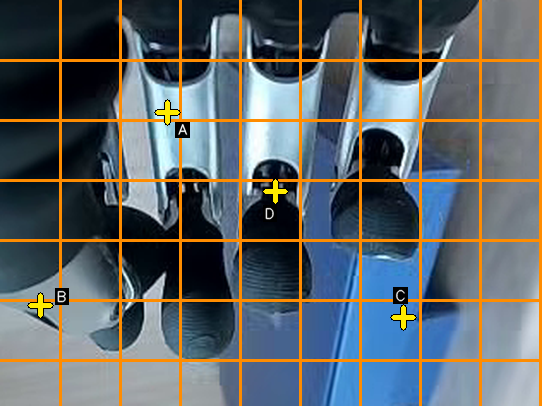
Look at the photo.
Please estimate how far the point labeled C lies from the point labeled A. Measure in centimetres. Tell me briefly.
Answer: About 19.4 cm.
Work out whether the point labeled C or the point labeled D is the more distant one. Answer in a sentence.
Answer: The farther one is the point labeled C.
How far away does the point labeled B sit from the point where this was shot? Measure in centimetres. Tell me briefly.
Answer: Maybe 8.1 cm.
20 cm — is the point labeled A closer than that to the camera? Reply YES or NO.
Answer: YES
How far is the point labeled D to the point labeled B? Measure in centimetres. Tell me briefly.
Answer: 7.3 cm
